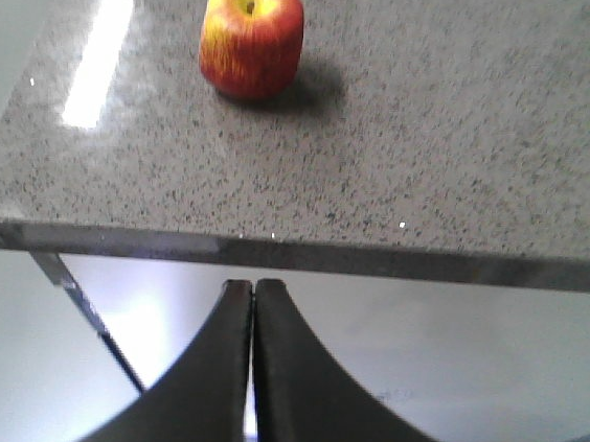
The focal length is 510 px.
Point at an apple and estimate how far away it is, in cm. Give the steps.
Pixel: (251, 37)
Opposite edges: (202, 31), (300, 47)
Apparent span = sqrt((300 - 202)**2 + (47 - 31)**2) = 99 px
Physical span ~ 5.9 cm
Distance from the camera = focal length * physical span / apparent span = 510 * 5.9 / 99 = 30.4 cm
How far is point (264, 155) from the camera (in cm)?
31.2
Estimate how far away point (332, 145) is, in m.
0.32
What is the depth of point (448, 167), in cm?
30.9
